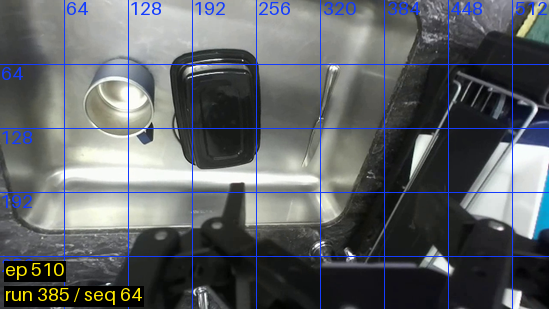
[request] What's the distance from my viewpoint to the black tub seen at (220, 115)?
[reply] 53 centimeters
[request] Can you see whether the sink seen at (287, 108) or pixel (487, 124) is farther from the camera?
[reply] the sink seen at (287, 108)
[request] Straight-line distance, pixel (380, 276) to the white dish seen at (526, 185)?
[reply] 36 centimeters
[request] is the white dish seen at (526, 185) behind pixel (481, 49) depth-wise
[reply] no
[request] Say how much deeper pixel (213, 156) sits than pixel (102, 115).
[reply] 10 centimeters
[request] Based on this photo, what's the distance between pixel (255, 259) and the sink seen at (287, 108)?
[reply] 53 centimeters
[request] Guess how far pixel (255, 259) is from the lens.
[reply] 9 centimeters
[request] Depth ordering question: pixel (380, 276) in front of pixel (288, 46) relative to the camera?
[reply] yes
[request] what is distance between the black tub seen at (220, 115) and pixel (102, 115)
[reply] 18 centimeters
